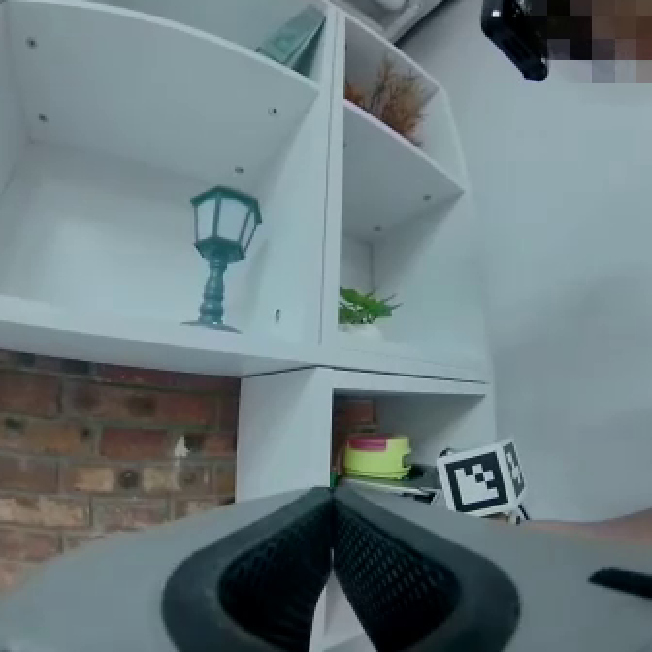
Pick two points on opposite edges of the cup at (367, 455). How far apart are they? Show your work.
Actual size ≈ 7.6 cm
Opposite edges: (344, 454), (408, 458)
Size in pixels = √((408 - 344)² + (458 - 454)²) = 64 px
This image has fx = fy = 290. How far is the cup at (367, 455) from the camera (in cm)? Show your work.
Distance = focal length · actual size / size in pixels = 290 · 7.6 / 64 = 34.4 cm
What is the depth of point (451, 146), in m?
0.47
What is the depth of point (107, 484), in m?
0.36
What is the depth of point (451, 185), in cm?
43.1
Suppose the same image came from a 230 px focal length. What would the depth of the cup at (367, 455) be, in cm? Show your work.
Distance = focal length · actual size / size in pixels = 230 · 7.6 / 64 = 27.3 cm
